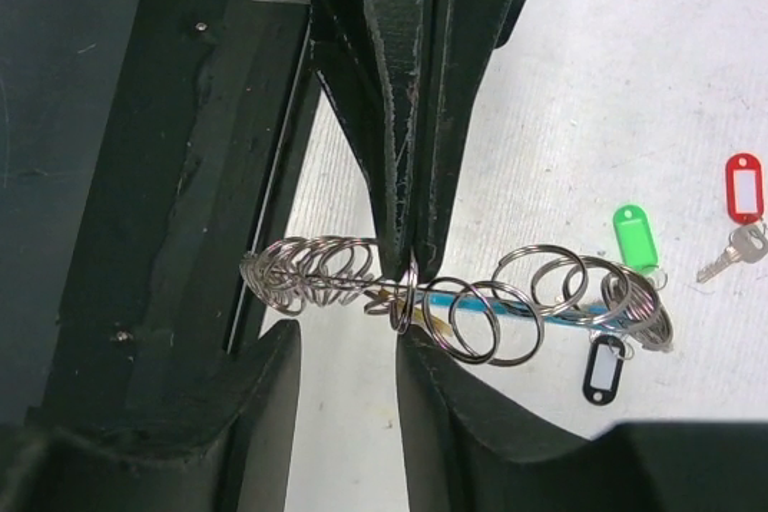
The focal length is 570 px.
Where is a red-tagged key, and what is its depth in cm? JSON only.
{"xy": [744, 168], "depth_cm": 38.3}
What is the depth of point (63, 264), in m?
0.434
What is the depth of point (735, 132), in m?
0.386
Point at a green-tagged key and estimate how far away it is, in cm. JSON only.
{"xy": [629, 221], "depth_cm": 38.8}
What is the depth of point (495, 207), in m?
0.401
